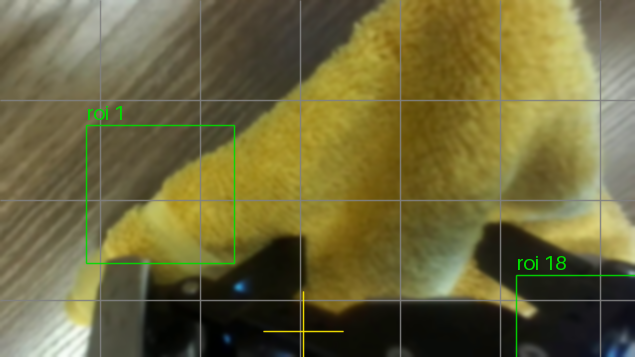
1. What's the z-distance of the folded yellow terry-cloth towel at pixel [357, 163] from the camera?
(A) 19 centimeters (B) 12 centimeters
B
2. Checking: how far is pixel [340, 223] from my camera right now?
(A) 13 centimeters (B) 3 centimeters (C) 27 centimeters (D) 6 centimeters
A
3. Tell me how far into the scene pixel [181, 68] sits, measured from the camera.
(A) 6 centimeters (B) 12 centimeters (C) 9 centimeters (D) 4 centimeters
B
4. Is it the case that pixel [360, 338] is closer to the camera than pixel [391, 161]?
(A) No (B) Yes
B
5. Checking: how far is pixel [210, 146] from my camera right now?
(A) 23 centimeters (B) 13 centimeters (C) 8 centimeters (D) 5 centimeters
B
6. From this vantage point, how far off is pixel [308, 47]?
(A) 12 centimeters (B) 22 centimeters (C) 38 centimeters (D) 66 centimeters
A
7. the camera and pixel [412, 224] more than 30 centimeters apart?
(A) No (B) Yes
A
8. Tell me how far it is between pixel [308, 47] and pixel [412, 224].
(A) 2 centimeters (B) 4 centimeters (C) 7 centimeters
C
